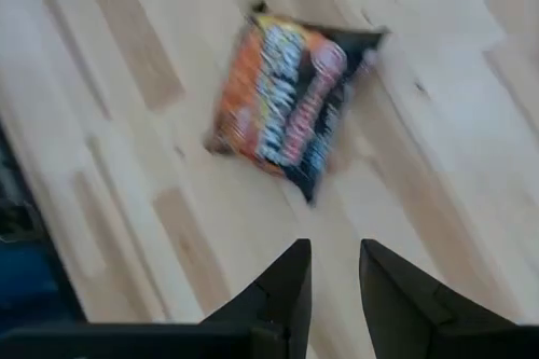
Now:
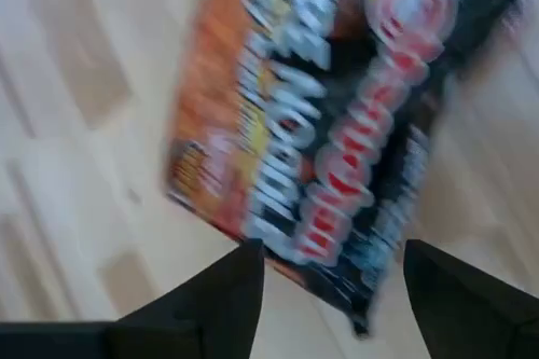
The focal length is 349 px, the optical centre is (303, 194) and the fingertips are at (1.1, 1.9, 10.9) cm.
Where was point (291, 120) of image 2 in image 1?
[280, 102]
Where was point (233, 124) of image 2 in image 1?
[251, 104]
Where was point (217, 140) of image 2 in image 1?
[243, 111]
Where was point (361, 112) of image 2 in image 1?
[309, 97]
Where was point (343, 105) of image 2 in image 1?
[301, 95]
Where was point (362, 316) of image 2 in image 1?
[310, 192]
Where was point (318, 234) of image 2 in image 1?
[291, 150]
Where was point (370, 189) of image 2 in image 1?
[313, 130]
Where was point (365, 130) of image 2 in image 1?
[311, 105]
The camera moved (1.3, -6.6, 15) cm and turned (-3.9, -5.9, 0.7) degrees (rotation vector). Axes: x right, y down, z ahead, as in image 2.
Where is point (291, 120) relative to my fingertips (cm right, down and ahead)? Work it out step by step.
In image 1: (280, 102)
Lens distortion: small
Corrected for the turn = (280, 102) rotated by (3.9, 5.9, -0.7) degrees = (315, 76)
Disparity in y = 76 − 120 = -44 px
Pixels from centre = 76 − 194 = -118 px
Depth = (focal length × move down − pixels from centre × move ahead) / disparity = (349 × (-6.6) − (-118) × 15) / (-44) = (-2303.4 − (-1770)) / (-44) = -533.4 / (-44) = 12.1 cm
Right of the camera = (x − centre x) × depth / focal length = (291 − 303) × 12.1 / 349 = -0.4 cm
Down from the camera = (y − centre y) × depth / focal length = (120 − 194) × 12.1 / 349 = -2.6 cm
From the fingertips = (right, down, depth) − fingertips = (-0.4, -2.6, 12.1) − (1.1, 1.9, 10.9) = (-1.5, -4.5, 1.2) cm
Is that point where the fingertips would close? no
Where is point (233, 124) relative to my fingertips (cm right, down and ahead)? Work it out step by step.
In image 1: (251, 104)
Lens distortion: small
Corrected for the turn = (251, 104) rotated by (3.9, 5.9, -0.7) degrees = (285, 80)
Disparity in x = 285 − 233 = 52 px
Pixels from centre = 285 − 303 = -18 px
Depth = (focal length × move right − pixels from centre × move ahead) / disparity = (349 × 1.3 − (-18) × 15) / 52 = (453.7 − (-270)) / 52 = 723.7 / 52 = 13.9 cm
Right of the camera = (x − centre x) × depth / focal length = (233 − 303) × 13.9 / 349 = -2.8 cm
Down from the camera = (y − centre y) × depth / focal length = (124 − 194) × 13.9 / 349 = -2.8 cm
From the fingertips = (right, down, depth) − fingertips = (-2.8, -2.8, 13.9) − (1.1, 1.9, 10.9) = (-3.9, -4.7, 3.0) cm
Is that point where the fingertips would close? no
